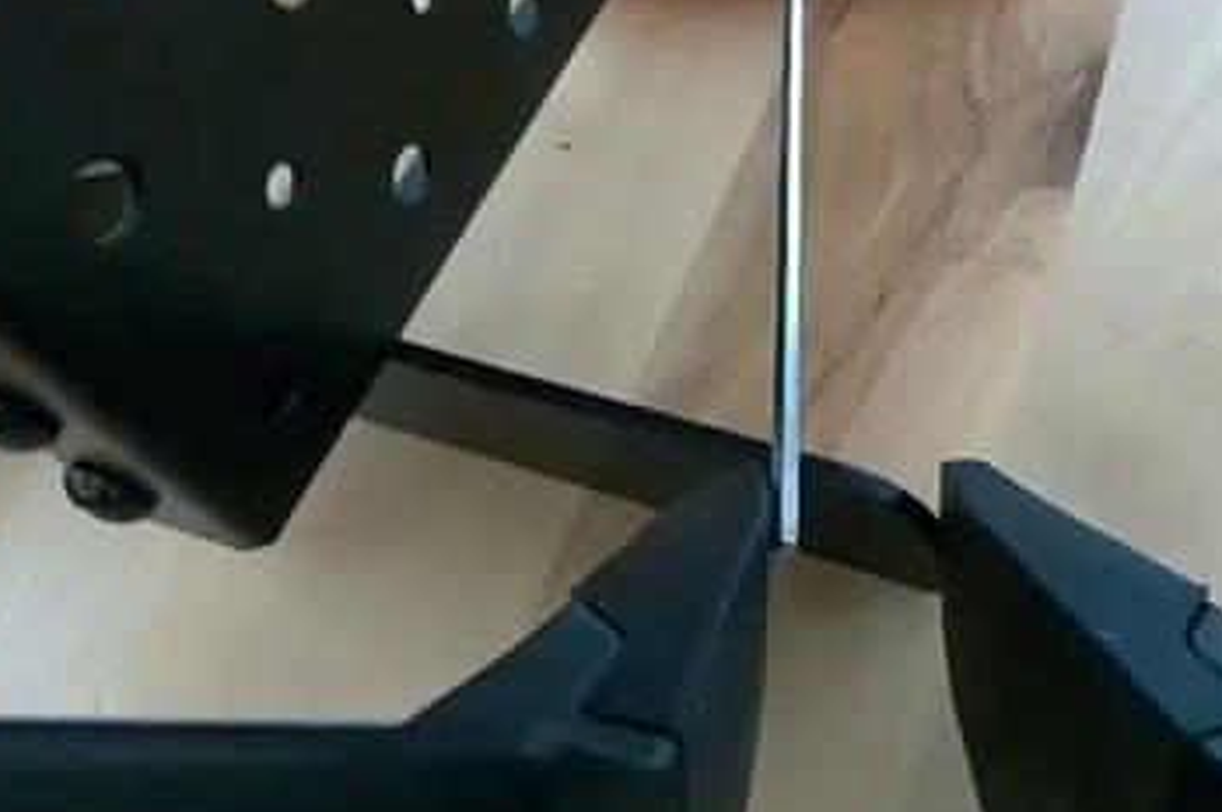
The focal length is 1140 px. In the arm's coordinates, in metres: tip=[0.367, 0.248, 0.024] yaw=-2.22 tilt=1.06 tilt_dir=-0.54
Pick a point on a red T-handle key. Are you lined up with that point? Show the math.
Red T-handle key: at (793, 173)
Spot straight below the gripper: (865, 573)
Offset right in the image ≈ -0.007 m
Offset up in the image ≈ 0.067 m
Image right, in the arm's axes = (cos(yaw), sin(yaw)) = (cos(-2.22), sin(-2.22)) = (-0.605, -0.797)
Image up, in the arm's axes = (-sin(yaw), cos(yaw)) = (0.797, -0.605)
Move = offset right · image right + offset up · image up = -0.007 · (-0.605, -0.797) + 0.067 · (0.797, -0.605) = (0.058, -0.035) m
Goal = tip + move = (0.367, 0.248) + (0.058, -0.035) = (0.425, 0.213) m
Length of the move = √(0.058² + (-0.035)²) = 0.068 m
Lined up (within 0.02 m)? 0.068 ≥ 0.02, so no
